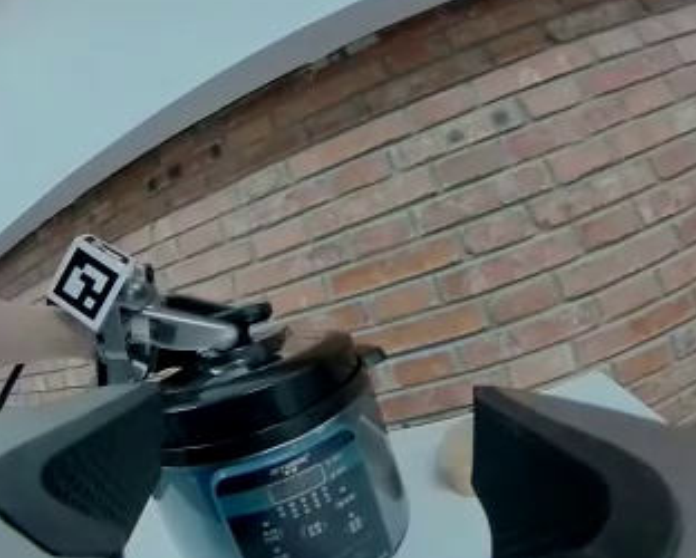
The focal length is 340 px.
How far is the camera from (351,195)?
1.901 feet

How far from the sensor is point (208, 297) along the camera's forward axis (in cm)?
66.2

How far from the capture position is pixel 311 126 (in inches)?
23.07

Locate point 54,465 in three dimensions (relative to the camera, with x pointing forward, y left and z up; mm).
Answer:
(44, 50, -35)

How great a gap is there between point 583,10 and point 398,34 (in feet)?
1.192

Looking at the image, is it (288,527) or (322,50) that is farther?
(322,50)

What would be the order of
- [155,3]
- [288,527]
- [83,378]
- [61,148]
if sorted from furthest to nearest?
[83,378], [61,148], [155,3], [288,527]

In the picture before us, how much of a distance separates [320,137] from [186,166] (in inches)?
12.42

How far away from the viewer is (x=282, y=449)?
0.230 metres

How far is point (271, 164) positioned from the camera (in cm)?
61.1

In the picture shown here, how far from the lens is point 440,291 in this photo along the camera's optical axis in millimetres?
556

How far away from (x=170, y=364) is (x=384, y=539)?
27.1cm

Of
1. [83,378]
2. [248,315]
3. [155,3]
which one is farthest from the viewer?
[83,378]

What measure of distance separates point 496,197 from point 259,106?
48.1 cm

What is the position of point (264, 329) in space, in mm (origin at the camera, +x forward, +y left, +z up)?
(347, 87, -54)

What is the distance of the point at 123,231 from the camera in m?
0.715

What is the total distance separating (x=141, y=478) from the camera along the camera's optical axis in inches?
2.88

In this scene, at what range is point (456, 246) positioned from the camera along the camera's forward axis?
1.789 feet

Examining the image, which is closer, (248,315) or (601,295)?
(248,315)

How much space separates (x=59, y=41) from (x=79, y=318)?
904 mm

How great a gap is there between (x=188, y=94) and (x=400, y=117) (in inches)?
15.03

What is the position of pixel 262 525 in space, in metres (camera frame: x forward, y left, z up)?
(0.217, 0.057, -0.181)

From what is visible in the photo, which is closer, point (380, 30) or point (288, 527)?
point (288, 527)
